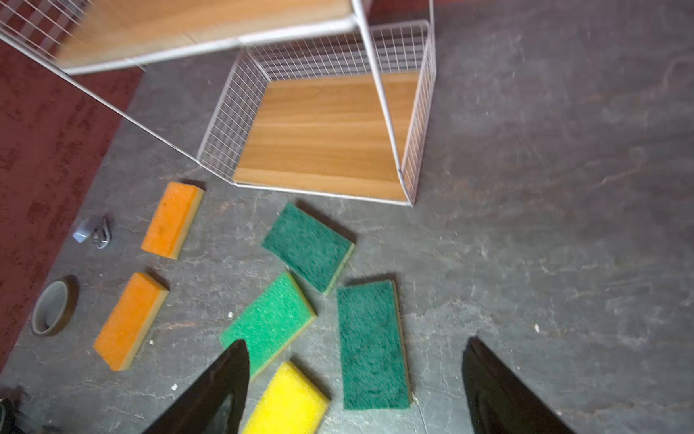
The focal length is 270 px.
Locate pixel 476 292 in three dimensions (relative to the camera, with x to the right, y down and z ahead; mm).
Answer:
(141, 76, 297)

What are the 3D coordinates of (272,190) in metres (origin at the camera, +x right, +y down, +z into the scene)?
(-0.118, -0.040, 0.431)

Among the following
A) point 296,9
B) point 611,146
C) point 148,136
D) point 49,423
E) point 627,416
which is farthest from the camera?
point 148,136

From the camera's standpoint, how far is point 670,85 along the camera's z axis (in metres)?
0.286

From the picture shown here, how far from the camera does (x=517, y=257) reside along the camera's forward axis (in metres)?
0.293

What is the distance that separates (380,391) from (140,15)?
0.371m

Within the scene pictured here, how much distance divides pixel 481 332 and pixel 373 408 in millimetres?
131

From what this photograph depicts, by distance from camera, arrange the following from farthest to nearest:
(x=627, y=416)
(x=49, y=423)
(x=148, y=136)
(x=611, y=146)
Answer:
(x=148, y=136) > (x=49, y=423) > (x=611, y=146) > (x=627, y=416)

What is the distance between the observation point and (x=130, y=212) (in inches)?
20.94

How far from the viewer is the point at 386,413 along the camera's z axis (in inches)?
11.62

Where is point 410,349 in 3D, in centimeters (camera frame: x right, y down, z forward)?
(7.0, 13.4, 30.4)

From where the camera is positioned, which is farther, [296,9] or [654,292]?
[654,292]

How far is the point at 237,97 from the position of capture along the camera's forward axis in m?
0.525

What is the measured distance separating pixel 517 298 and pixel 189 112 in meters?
0.644

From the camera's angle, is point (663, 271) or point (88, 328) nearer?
point (663, 271)

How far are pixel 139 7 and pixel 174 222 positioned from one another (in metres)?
0.321

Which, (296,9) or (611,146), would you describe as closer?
(296,9)

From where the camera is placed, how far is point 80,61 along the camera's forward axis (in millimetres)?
224

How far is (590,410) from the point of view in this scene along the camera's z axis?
243mm

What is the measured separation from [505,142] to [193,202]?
0.479 metres

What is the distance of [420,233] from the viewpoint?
0.334 m

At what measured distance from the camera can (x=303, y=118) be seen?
434 millimetres

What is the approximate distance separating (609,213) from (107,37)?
48.1 centimetres
